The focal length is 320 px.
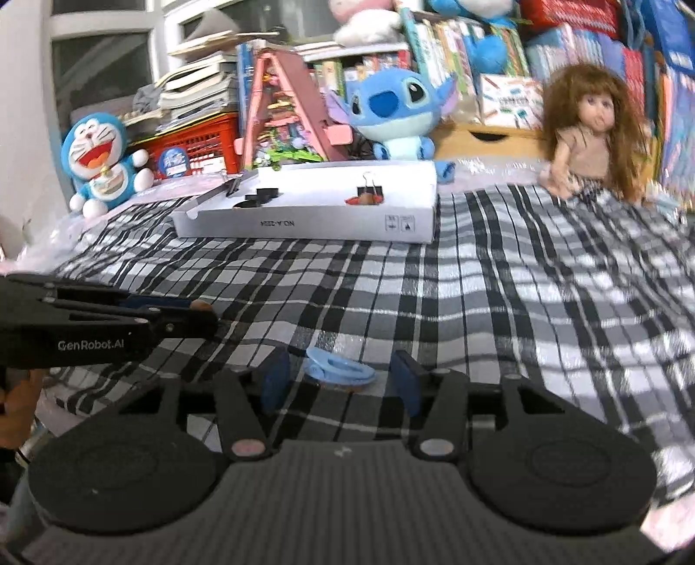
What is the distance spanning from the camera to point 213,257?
0.309 metres

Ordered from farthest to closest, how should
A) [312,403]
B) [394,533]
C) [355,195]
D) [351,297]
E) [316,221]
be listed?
[355,195] → [316,221] → [351,297] → [312,403] → [394,533]

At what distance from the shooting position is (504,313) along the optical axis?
187 millimetres

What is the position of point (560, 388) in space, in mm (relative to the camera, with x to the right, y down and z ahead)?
(115, 59, 136)

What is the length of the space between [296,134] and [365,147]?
0.470 feet

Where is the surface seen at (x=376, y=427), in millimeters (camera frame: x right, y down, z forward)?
(16, 71, 141)

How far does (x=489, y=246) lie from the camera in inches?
10.61

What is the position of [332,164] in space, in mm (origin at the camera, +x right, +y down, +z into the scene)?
(-17, -180, 498)

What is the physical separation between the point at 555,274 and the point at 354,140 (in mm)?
461

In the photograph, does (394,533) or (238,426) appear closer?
(394,533)

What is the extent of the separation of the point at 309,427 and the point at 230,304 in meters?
0.127

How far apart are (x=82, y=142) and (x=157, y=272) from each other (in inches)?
20.90

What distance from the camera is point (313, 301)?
0.740 feet

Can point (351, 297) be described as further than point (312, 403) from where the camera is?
Yes

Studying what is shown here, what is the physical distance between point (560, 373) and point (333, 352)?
5.27 inches

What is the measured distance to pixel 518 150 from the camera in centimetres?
49.3

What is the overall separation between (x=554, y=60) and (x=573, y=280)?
19.04 inches

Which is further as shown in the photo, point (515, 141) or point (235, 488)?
point (515, 141)

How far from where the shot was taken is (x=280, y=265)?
0.280 m

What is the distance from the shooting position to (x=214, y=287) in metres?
0.258

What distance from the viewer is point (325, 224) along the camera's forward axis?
1.006ft

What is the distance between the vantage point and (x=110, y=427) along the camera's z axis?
52 mm

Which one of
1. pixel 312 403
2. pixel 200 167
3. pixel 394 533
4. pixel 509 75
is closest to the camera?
pixel 394 533
